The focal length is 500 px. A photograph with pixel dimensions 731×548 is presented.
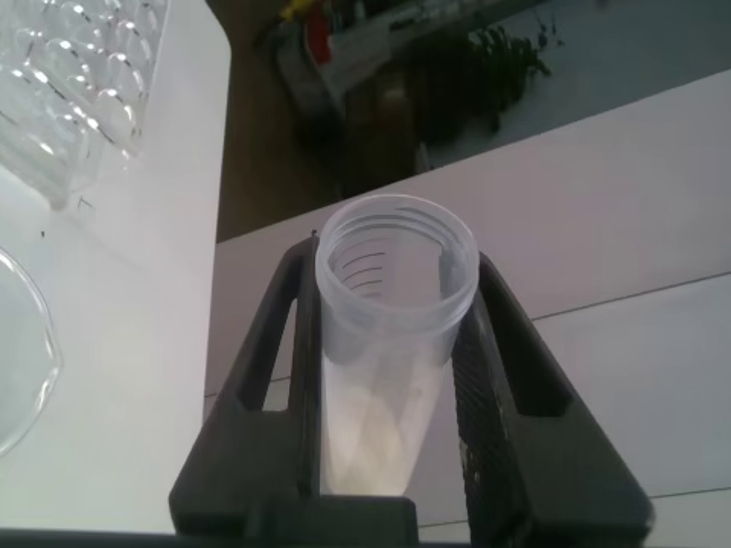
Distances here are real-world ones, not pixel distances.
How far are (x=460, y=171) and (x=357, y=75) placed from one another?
2.738 metres

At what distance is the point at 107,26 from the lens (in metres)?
0.314

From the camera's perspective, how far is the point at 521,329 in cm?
10.0

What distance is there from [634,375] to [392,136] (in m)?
2.937

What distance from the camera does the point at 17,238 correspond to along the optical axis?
28.2cm

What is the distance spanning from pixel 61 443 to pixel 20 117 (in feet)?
0.614

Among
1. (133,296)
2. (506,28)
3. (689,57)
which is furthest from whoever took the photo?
(506,28)

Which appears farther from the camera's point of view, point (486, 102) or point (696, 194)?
point (486, 102)

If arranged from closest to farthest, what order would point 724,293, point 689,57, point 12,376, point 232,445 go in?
point 232,445 < point 12,376 < point 724,293 < point 689,57

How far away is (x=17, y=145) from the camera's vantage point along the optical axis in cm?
28.3

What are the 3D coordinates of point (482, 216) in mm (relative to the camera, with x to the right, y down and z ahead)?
(268, -131, 1157)

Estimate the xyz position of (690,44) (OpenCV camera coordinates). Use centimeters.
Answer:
(230.9, -162.9, 361.3)

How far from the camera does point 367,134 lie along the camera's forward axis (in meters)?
3.696

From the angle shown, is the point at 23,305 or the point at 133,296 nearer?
the point at 23,305

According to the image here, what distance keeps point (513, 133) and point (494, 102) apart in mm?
314

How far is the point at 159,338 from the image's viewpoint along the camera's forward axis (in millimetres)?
374

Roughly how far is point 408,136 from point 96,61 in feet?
11.524

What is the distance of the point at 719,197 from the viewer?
3.463ft

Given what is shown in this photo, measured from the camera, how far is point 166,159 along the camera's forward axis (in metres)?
0.457

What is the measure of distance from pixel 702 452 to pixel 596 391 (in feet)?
0.657

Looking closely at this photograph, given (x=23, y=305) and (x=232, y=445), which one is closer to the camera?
(x=232, y=445)

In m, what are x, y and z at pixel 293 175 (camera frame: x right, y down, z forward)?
(-0.451, -0.609, 3.065)

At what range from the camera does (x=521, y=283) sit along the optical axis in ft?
3.786
